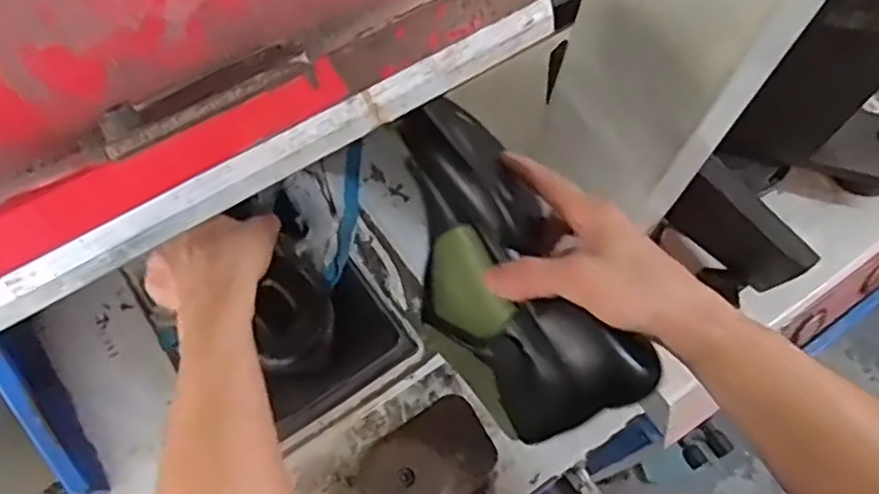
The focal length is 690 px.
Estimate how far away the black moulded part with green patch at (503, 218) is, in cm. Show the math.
Edges: (400, 118), (618, 407)
Physical size ≈ 23.1 cm
Size in the image = √((618 − 400)² + (407 − 118)²) = 362 px
Distance = focal length × physical size ÷ size in the image = 690 × 23.1 ÷ 362 = 44.0 cm
